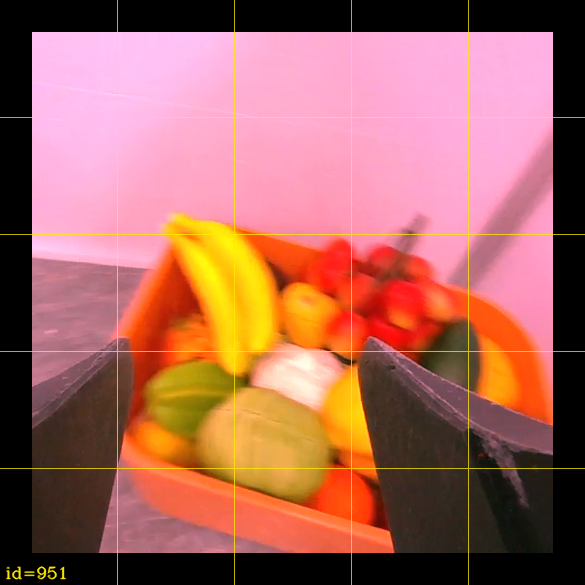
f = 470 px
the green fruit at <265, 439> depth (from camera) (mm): 326
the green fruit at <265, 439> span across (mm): 69
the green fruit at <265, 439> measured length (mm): 101
